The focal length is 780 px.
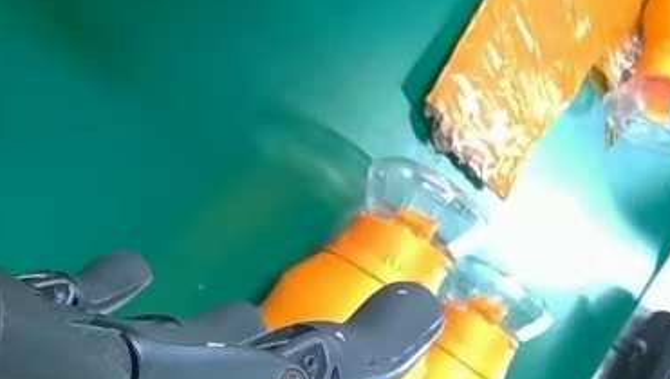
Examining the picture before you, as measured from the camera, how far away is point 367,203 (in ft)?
1.254

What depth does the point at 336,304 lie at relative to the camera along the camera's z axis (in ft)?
1.116

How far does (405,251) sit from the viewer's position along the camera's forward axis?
0.355 m

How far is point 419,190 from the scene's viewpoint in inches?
14.46

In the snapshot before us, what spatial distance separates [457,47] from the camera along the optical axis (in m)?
0.401
